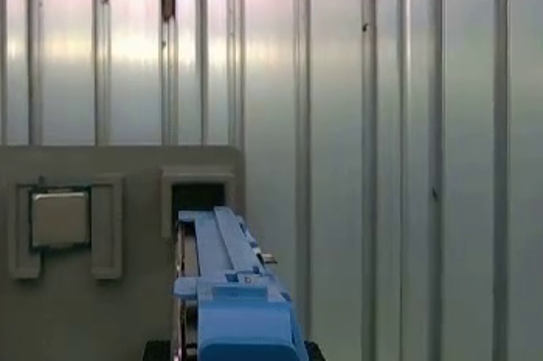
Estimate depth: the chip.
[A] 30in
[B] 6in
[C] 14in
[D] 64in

[C] 14in

